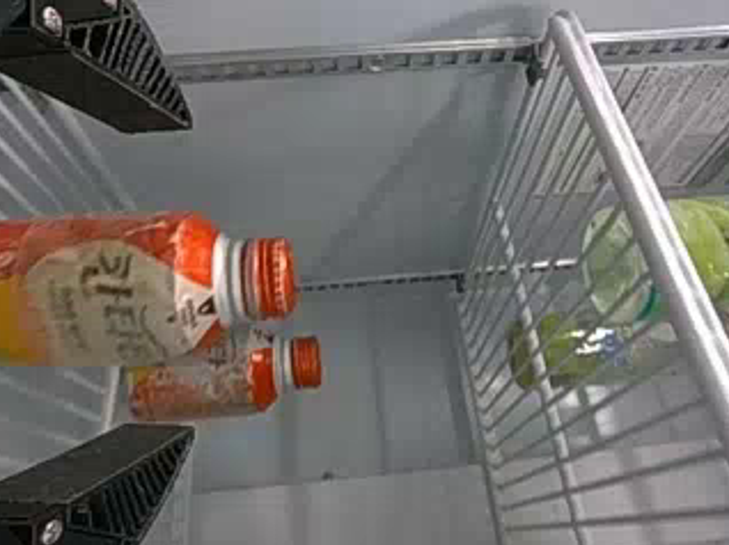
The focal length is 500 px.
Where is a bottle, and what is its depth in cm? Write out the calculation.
Position in the image: (225, 381)
Edges: (129, 383), (319, 364)
Span in pixels = sqrt((319 - 129)^2 + (383 - 364)^2) = 191 px
Actual span ≈ 12.4 cm
Distance from the camera = focal length * actual span / span in pixels = 500 * 12.4 / 191 = 32.5 cm
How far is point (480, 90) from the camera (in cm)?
31.6
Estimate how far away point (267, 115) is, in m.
0.318
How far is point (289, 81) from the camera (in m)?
0.296
